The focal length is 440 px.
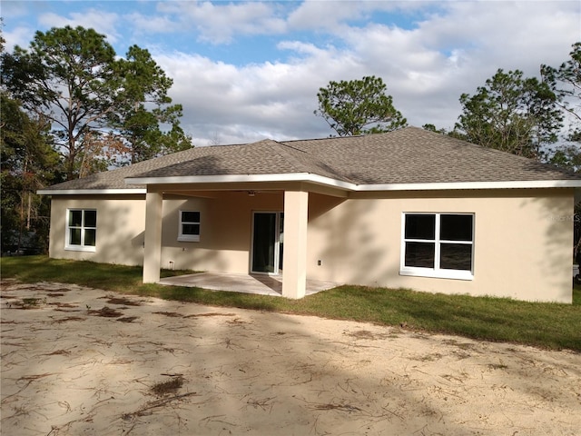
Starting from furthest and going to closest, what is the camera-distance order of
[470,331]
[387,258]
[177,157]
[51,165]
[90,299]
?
[51,165]
[177,157]
[387,258]
[90,299]
[470,331]

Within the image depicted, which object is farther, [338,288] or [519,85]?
[519,85]

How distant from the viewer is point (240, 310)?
892 centimetres

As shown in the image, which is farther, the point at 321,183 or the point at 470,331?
the point at 321,183

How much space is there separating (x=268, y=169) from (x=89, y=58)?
23480 millimetres

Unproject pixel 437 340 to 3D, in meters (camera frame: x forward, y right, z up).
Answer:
(6.86, 2.29, -1.91)

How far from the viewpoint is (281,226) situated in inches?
541

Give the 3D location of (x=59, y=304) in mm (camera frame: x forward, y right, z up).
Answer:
(9078, -4785, -1796)

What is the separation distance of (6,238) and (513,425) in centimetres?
2578

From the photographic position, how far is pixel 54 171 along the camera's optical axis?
2383 cm

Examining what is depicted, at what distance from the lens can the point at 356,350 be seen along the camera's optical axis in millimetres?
6203

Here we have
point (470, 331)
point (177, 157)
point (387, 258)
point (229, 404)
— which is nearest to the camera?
point (229, 404)

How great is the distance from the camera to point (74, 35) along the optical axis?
26953mm

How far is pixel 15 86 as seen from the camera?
85.0ft

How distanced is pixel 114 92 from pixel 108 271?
705 inches

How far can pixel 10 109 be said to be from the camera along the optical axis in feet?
60.2

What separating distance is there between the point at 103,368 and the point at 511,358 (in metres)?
5.26

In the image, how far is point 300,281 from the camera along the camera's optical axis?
32.4ft

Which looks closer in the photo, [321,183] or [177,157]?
[321,183]

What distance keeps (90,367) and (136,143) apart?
88.5 feet

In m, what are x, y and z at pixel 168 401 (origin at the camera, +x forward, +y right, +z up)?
(4.31, -1.20, -1.81)

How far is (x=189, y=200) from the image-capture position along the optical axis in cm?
1523

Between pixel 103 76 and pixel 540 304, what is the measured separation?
92.1ft
